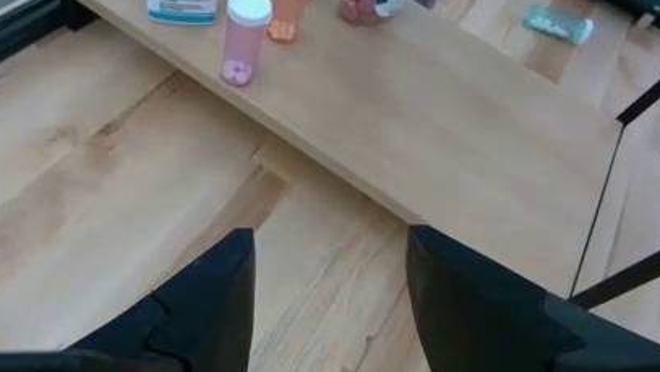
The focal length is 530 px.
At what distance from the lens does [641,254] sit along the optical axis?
1.411ft

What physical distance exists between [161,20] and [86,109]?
0.271 feet

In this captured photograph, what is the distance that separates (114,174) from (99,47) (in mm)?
120

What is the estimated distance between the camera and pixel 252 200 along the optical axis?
35.6 cm

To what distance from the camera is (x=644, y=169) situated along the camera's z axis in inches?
19.18

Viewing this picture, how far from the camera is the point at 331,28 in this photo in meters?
0.407

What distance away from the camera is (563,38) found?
568mm

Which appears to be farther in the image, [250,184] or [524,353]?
[250,184]

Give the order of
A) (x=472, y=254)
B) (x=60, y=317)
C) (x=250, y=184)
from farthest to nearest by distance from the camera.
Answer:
(x=250, y=184), (x=60, y=317), (x=472, y=254)

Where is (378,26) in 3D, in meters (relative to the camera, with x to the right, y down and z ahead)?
(0.038, -0.129, 0.424)

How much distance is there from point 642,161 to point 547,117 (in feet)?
0.454

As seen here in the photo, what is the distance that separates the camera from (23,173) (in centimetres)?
31.8

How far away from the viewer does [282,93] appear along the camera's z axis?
355 mm

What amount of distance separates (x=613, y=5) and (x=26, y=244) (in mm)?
663

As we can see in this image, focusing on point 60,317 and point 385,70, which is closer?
point 60,317

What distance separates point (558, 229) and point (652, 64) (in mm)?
342

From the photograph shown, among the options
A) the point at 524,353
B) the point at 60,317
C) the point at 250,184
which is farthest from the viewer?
the point at 250,184

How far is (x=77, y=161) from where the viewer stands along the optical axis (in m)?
0.332

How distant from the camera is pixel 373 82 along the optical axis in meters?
0.386

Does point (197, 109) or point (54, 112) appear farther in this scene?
point (197, 109)

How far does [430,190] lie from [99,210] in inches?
8.29

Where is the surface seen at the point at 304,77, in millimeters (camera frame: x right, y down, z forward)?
(-19, -77, 369)

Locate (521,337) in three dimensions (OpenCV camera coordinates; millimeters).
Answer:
(23, 18, 66)
